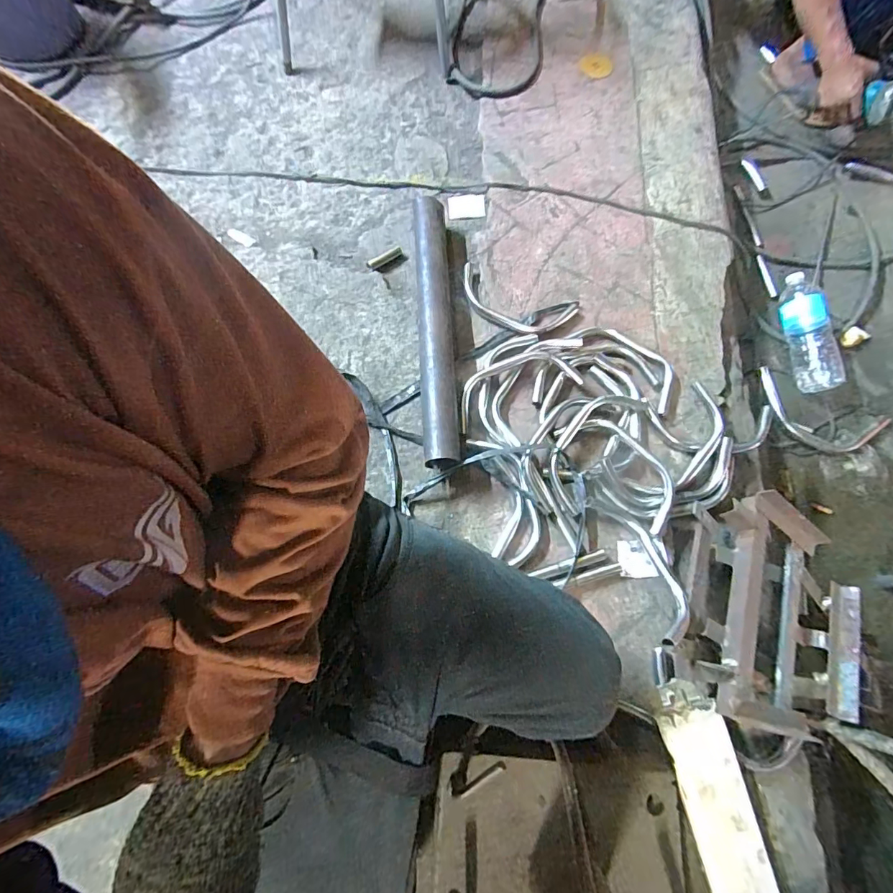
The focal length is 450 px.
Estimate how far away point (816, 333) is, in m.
0.922
